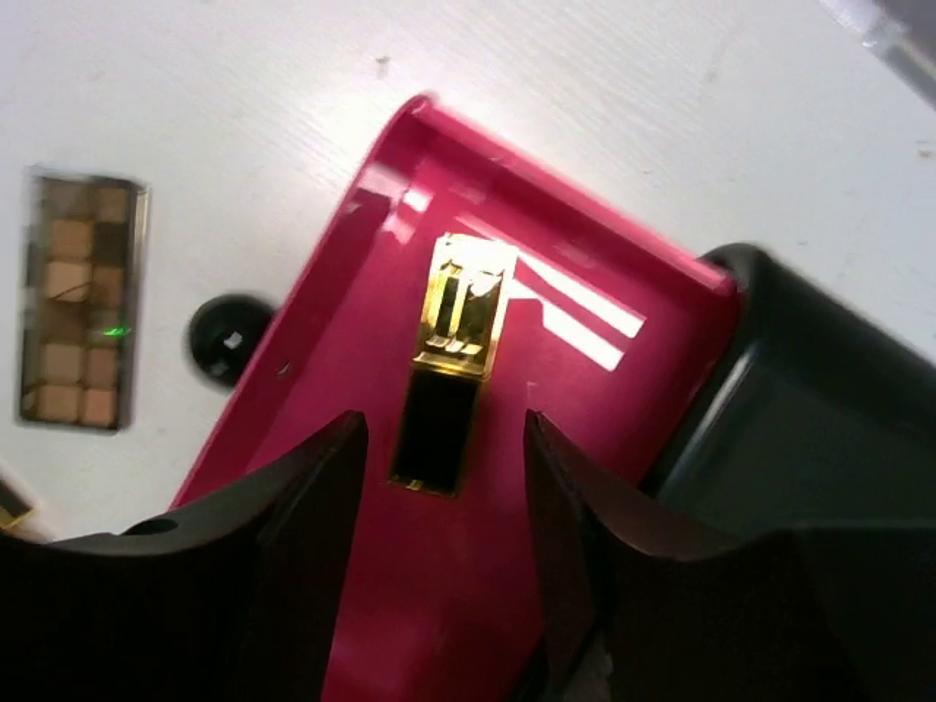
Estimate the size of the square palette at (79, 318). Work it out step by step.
True size ≈ 12.5 cm
Edges: (70, 424), (91, 178)
Apparent size = √((91 − 70)² + (424 − 178)²) = 247 px
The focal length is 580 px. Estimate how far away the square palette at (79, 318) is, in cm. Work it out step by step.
Distance from the camera = focal length × true size / apparent size = 580 × 12.5 / 247 = 29.4 cm
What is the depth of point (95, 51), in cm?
27.5
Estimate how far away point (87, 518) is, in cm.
30.5
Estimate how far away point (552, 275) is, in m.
0.178
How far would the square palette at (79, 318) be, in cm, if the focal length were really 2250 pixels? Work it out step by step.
Distance from the camera = focal length × true size / apparent size = 2250 × 12.5 / 247 = 113.9 cm
